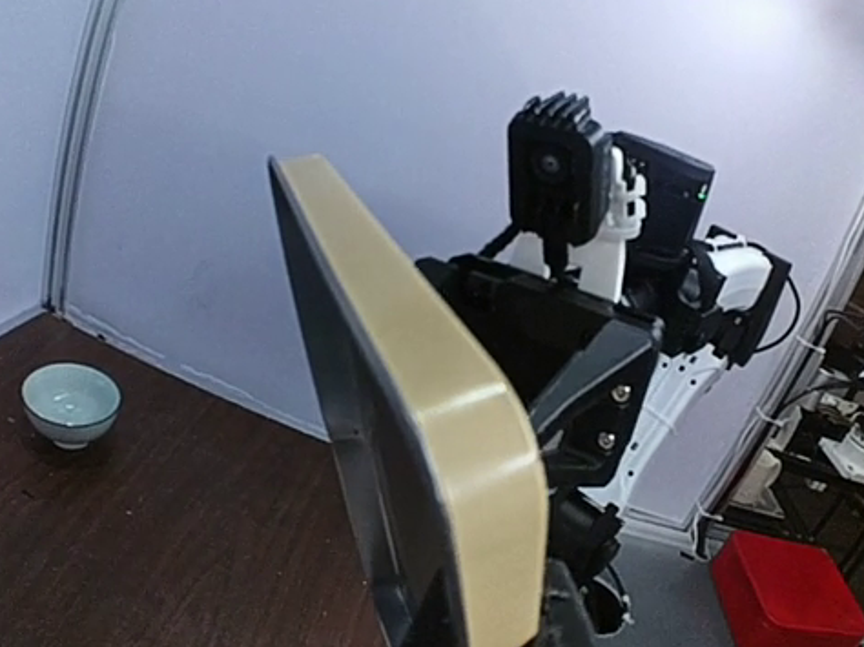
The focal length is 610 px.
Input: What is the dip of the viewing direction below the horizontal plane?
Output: 22°
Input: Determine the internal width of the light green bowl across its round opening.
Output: 10.2 cm
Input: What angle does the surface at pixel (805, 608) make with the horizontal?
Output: 0°
